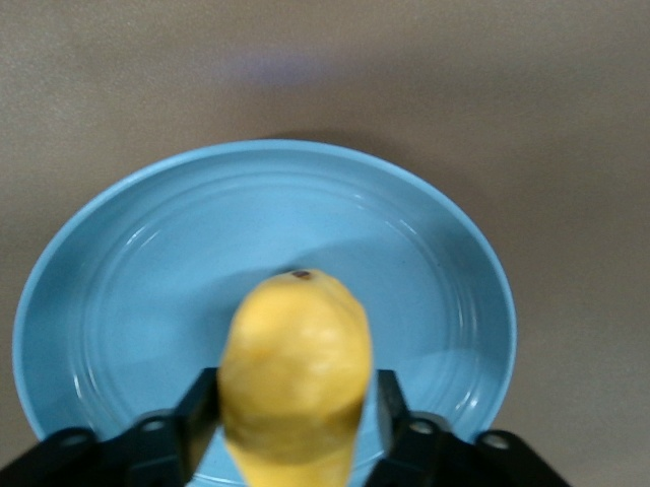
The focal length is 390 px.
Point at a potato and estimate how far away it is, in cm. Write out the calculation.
Position in the image: (295, 376)
Endpoints: (217, 378), (370, 378)
Size in pixels = 370 - 217 = 153 px
Real size ≈ 5.1 cm
Depth = focal length * real size / size in pixels = 390 * 5.1 / 153 = 13.0 cm
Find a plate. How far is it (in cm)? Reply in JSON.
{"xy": [427, 264], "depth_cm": 16.6}
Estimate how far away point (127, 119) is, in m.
0.14
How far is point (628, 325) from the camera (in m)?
0.20
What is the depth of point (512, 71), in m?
0.15
